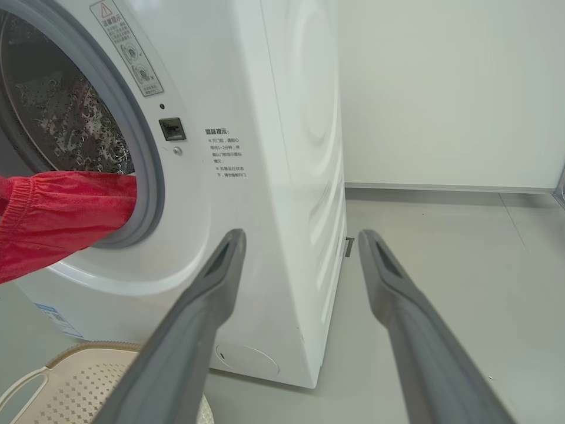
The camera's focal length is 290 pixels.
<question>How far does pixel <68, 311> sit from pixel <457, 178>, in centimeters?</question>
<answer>103.1</answer>
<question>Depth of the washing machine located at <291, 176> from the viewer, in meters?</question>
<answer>0.322</answer>
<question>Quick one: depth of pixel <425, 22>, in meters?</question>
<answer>0.682</answer>
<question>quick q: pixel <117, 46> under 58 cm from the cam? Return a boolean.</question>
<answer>True</answer>
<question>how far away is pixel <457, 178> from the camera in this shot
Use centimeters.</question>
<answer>84.8</answer>
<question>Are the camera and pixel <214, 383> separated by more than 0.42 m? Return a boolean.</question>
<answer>True</answer>
